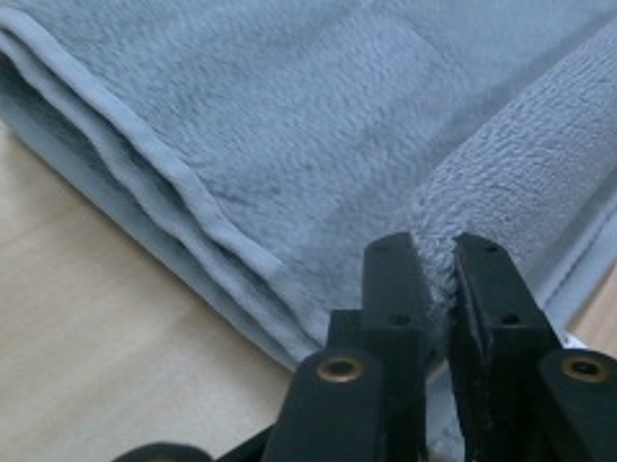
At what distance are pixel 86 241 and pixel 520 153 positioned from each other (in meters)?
0.119

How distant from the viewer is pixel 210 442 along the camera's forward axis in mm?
129

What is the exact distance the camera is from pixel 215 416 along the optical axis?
0.133m

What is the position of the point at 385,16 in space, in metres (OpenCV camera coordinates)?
(0.032, -0.088, 0.229)

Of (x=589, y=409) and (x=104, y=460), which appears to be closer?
(x=589, y=409)

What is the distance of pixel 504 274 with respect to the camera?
0.089 m

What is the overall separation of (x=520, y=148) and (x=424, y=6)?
124 mm

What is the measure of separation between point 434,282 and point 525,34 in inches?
8.06

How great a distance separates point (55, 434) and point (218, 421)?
3.4 cm

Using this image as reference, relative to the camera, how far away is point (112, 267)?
6.06 inches

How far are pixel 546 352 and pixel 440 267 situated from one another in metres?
0.036

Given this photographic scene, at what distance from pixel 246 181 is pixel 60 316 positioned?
0.056 meters

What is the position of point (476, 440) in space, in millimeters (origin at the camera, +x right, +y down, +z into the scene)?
(25, 31, 80)

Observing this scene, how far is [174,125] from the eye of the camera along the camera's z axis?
0.492 ft

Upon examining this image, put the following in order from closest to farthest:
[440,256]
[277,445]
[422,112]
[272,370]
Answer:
[277,445], [440,256], [272,370], [422,112]

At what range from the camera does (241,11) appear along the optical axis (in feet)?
0.638

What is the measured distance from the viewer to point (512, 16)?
0.881 feet

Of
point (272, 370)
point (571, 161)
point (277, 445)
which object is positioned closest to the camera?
point (277, 445)

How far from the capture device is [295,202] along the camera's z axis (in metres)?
0.148

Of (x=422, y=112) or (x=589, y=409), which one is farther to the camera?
(x=422, y=112)

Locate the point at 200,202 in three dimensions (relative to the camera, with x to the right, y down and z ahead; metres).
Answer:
(-0.022, -0.006, 0.122)

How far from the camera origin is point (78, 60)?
0.146 metres

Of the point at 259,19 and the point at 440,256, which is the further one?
the point at 259,19
